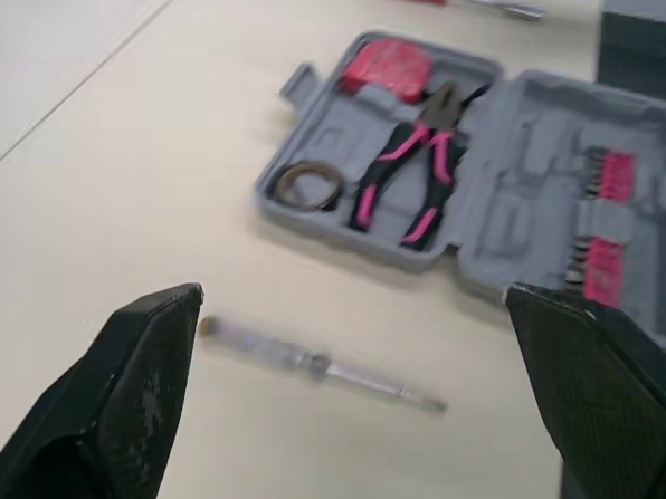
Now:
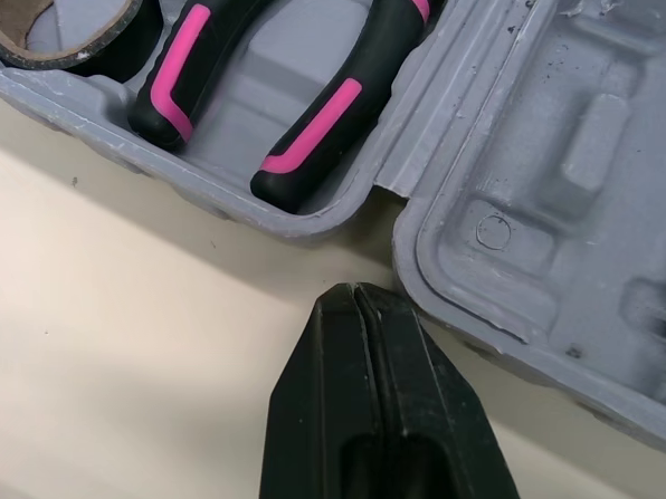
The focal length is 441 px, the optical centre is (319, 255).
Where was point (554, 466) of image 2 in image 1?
[444, 310]
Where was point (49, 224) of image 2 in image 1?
[235, 227]
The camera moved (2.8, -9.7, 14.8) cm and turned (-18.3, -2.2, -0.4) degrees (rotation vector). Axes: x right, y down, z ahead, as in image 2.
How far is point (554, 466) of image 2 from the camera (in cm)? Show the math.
In image 1: (444, 310)
Lens distortion: small
Without the rotation = (444, 310) rotated by (18.3, 2.2, 0.4) degrees = (464, 169)
Disparity in y = 169 - 466 = -297 px
Pixels from centre = 169 - 255 = -86 px
Depth = (focal length * move down - pixels from centre * move ahead) / disparity = (441 * (-9.7) - (-86) * 14.8) / (-297) = (-4277.7 - (-1272.8)) / (-297) = -3004.9 / (-297) = 10.1 cm
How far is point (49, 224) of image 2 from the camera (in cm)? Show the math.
In image 1: (235, 227)
Lens distortion: small
Without the rotation = (235, 227) rotated by (18.3, 2.2, 0.4) degrees = (248, 78)
Disparity in x = 248 - 49 = 199 px
Pixels from centre = 248 - 319 = -71 px
Depth = (focal length * move right - pixels from centre * move ahead) / disparity = (441 * 2.8 - (-71) * 14.8) / 199 = (1234.8 - (-1050.8)) / 199 = 2285.6 / 199 = 11.5 cm
